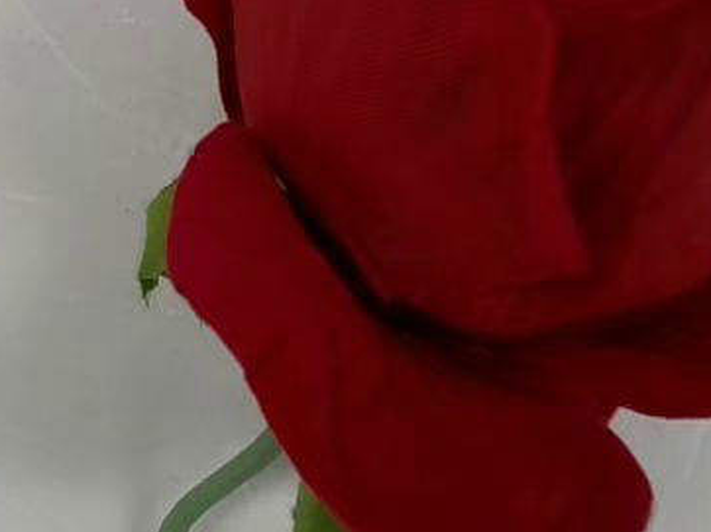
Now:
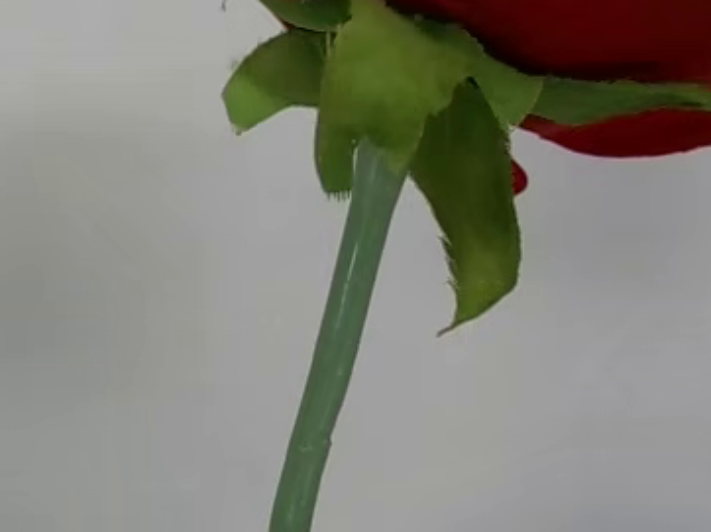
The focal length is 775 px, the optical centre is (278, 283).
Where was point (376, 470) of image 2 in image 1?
out of view
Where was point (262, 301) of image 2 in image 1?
out of view
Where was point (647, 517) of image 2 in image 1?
out of view
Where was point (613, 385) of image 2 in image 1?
out of view
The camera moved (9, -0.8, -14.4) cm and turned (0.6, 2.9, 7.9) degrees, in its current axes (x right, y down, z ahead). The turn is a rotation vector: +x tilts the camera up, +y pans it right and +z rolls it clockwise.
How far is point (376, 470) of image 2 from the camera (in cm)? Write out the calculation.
Same point in image 1: out of view, so can't triangulate
Estimated depth ≈ 27.7 cm
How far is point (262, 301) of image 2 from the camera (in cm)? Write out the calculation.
Same point in image 1: out of view, so can't triangulate
Estimated depth ≈ 26.2 cm
